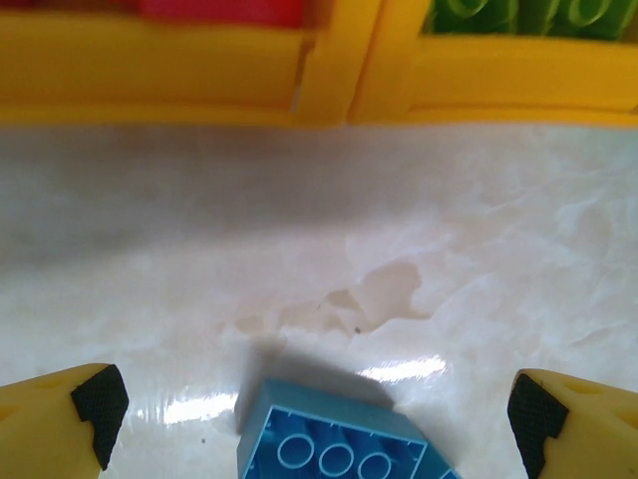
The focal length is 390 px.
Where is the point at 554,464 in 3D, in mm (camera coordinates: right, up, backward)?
(49, -44, -78)

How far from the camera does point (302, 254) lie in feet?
0.492

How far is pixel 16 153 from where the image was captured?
124 mm

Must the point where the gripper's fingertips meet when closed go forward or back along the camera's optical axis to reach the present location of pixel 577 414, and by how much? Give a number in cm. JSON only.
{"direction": "back", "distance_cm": 2.3}

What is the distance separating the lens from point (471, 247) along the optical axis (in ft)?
0.543

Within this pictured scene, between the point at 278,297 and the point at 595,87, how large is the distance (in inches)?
5.05

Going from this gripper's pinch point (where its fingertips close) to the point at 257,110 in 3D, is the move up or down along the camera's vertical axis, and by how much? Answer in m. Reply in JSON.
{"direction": "up", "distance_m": 0.071}

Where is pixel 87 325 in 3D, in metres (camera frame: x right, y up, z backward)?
(-0.079, -0.029, -0.136)

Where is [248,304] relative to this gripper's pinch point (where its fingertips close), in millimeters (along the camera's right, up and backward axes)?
(-25, 11, -54)

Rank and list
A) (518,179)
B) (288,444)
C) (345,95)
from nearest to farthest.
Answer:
1. (345,95)
2. (288,444)
3. (518,179)

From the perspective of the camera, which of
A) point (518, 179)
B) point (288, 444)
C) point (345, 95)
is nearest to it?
point (345, 95)

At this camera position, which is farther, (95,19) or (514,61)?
(514,61)

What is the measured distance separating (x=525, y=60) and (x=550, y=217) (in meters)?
0.086

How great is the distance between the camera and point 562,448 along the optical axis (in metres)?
0.075

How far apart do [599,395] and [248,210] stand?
0.112 m

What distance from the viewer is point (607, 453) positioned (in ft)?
0.210

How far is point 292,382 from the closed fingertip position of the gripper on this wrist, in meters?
0.066

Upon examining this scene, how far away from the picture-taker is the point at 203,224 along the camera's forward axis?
0.140m

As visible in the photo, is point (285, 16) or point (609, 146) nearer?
point (285, 16)

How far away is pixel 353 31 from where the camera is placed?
9.1 centimetres

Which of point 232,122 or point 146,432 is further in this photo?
point 146,432

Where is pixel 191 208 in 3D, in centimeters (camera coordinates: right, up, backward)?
(-4.3, 1.2, -13.9)

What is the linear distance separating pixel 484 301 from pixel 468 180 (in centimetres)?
5.4

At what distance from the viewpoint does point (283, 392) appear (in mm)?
144

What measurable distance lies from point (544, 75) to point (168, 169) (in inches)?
4.86

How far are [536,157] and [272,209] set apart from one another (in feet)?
0.378

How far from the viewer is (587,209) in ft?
0.578
